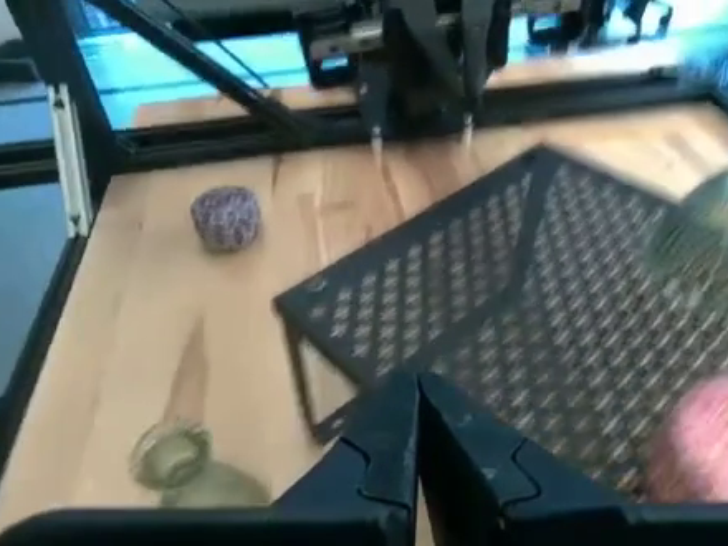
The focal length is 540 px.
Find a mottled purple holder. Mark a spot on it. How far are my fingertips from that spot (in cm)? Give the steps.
Where the fingertips would meet: at (424, 393), depth ≈ 10.9 cm
Mottled purple holder: at (224, 209), depth ≈ 48.9 cm
Forward = object depth − fingertip depth = 48.9 − 10.9 = 38.0 cm
Right of the fingertips ≈ -14.4 cm
Down from the fingertips ≈ -10.3 cm
Distance = √(forward² + right² + down²) = √(38.0² + (-14.4)² + (-10.3)²) = 41.9 cm
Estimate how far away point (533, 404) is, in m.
0.214
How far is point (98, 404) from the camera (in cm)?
39.5
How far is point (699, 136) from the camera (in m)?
0.600
